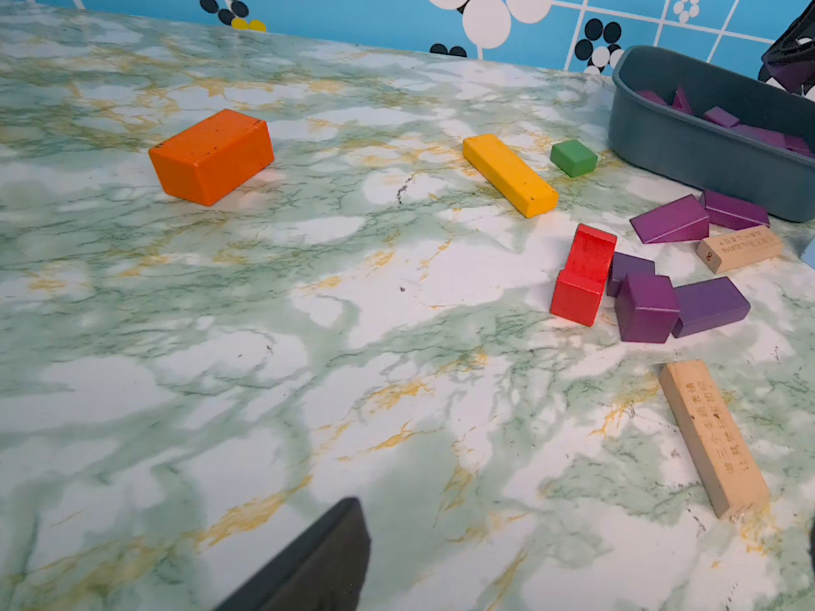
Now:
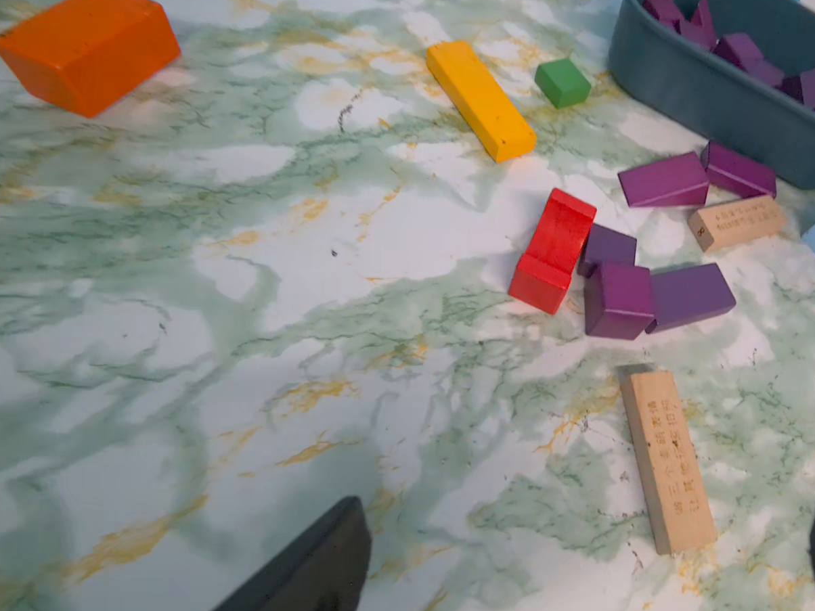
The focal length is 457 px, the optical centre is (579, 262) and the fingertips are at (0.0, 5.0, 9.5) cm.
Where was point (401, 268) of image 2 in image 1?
[458, 298]
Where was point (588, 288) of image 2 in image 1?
[618, 305]
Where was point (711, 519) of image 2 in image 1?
[764, 481]
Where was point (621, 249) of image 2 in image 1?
[642, 269]
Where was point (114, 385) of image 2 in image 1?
[233, 392]
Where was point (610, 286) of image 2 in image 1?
[638, 291]
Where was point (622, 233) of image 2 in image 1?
[641, 258]
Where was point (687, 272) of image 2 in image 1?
[703, 284]
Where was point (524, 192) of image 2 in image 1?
[553, 237]
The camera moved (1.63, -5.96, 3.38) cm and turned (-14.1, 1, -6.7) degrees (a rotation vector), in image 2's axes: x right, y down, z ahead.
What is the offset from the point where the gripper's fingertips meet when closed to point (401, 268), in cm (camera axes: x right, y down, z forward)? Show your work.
Same point in image 1: (458, 298)
Lens distortion: small
Without the rotation = (458, 298) rotated by (14.1, -1, 6.7) degrees = (451, 170)
Shift in y = 170 - 268 = -98 px
Pixels from centre = 170 - 262 = -92 px
Depth = (focal length * move down - pixels from centre * move ahead) / shift = (457 * (-5.96) - (-92) * 3.38) / (-98) = (-2723.72 - (-310.96)) / (-98) = -2412.76 / (-98) = 24.6 cm
Right of the camera = (x - centre x) * depth / focal length = (401 - 579) * 24.6 / 457 = -9.6 cm
Down from the camera = (y - centre y) * depth / focal length = (268 - 262) * 24.6 / 457 = 0.3 cm
Offset = (right, down, depth) - fingertips = (-9.6, 0.3, 24.6) - (0.0, 5.0, 9.5) = (-9.6, -4.7, 15.1) cm
Would the fingertips close on that exact spot? no
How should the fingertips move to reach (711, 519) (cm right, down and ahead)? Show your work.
Same point in image 1: (764, 481)
Lens distortion: small
Without the rotation = (764, 481) rotated by (14.1, -1, 6.7) degrees = (722, 372)
Shift in y = 372 - 519 = -147 px
Pixels from centre = 372 - 262 = 110 px
Depth = (focal length * move down - pixels from centre * move ahead) / shift = (457 * (-5.96) - 110 * 3.38) / (-147) = (-2723.72 - 371.8) / (-147) = -3095.52 / (-147) = 21.1 cm
Right of the camera ~ 6.1 cm
Down from the camera ~ 11.2 cm
Offset = (right, down, depth) - fingertips = (6.1, 11.2, 21.1) - (0.0, 5.0, 9.5) = (6.1, 6.2, 11.6) cm
Would the fingertips close on that exact spot? no
